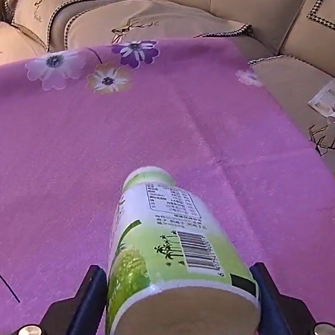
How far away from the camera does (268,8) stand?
110.8 cm

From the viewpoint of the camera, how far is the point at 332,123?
0.730 m

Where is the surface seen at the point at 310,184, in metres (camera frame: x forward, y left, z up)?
(0.269, -0.135, -0.014)

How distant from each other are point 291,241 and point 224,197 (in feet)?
0.216

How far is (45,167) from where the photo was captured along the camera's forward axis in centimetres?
25.9

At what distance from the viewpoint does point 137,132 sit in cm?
29.7

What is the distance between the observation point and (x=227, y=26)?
113.8 cm

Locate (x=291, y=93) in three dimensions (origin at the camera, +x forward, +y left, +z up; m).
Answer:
(0.820, -0.350, 0.218)

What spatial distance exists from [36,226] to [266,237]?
7.03 inches

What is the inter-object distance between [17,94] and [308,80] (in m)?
0.885

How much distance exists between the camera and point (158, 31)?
1.008 metres

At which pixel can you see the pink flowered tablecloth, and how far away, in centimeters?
(55, 148), 27.5 centimeters

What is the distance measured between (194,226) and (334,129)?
0.737 metres

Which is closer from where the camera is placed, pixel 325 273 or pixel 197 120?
pixel 325 273

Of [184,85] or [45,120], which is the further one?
[184,85]

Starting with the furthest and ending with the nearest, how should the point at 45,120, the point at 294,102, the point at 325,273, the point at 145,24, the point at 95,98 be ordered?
the point at 145,24 → the point at 294,102 → the point at 95,98 → the point at 45,120 → the point at 325,273

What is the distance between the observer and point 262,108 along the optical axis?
0.344m

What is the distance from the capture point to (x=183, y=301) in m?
0.084
